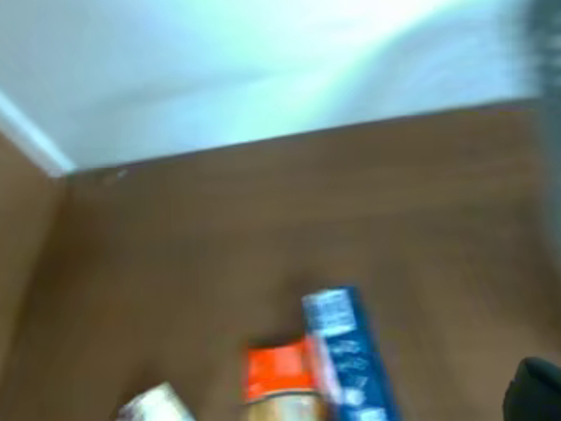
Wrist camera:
the blue packet near (356,388) offset from gripper (L/R) ... Right: 9.7 centimeters.
approach-axis distance from the gripper tips to the blue packet near (356,388) ... 28.9 centimeters.
